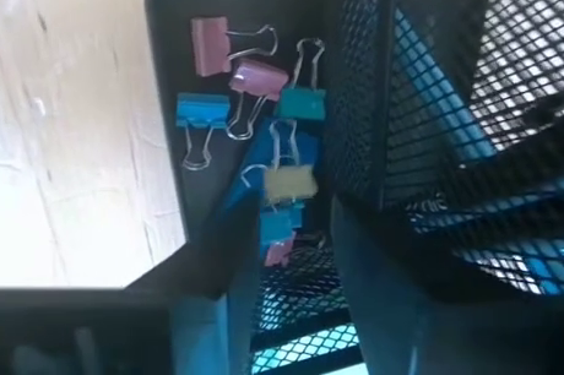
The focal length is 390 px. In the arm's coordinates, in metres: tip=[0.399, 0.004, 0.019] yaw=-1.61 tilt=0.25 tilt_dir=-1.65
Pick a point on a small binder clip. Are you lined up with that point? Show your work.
Small binder clip: at (302, 101)
Going straight down, the gripper lands at: (283, 197)
Gap right in the picture ≈ 0.007 m
Gap up in the picture ≈ 0.029 m
Picture right, in the arm's axes = (cos(yaw), sin(yaw)) = (cos(-1.61), sin(-1.61)) = (-0.039, -0.999)
Picture up, in the arm's axes = (-sin(yaw), cos(yaw)) = (0.999, -0.039)
Move = gap right * picture right + gap up * picture up = 0.007 * (-0.039, -0.999) + 0.029 * (0.999, -0.039) = (0.029, -0.008) m
New position = tip + move = (0.399, 0.004) + (0.029, -0.008) = (0.428, -0.004) m
Length of the move = sqrt(0.029^2 + (-0.008)^2) = 0.030 m
Lined up (within 0.02 m)? 0.030 >= 0.02, so no
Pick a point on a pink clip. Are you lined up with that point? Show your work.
Pink clip: at (258, 80)
Going straight down, the gripper lands at: (283, 197)
Gap right in the picture ≈ -0.006 m
Gap up in the picture ≈ 0.036 m
Picture right, in the arm's axes = (cos(yaw), sin(yaw)) = (cos(-1.61), sin(-1.61)) = (-0.039, -0.999)
Picture up, in the arm's axes = (-sin(yaw), cos(yaw)) = (0.999, -0.039)
Move = gap right * picture right + gap up * picture up = -0.006 * (-0.039, -0.999) + 0.036 * (0.999, -0.039) = (0.036, 0.005) m
New position = tip + move = (0.399, 0.004) + (0.036, 0.005) = (0.435, 0.009) m
Length of the move = sqrt(0.036^2 + 0.005^2) = 0.036 m
Lined up (within 0.02 m)? 0.036 >= 0.02, so no
